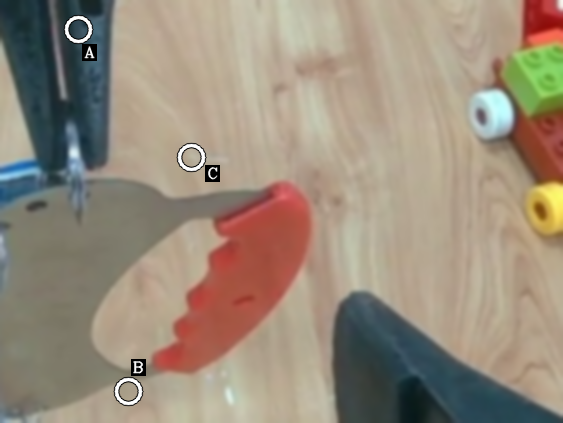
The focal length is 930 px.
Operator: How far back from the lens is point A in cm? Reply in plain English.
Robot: Point A sits about 15.1cm away.
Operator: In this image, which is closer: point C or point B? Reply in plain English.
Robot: The closer one is point B.
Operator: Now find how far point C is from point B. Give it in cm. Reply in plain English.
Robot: 13.6cm or so.
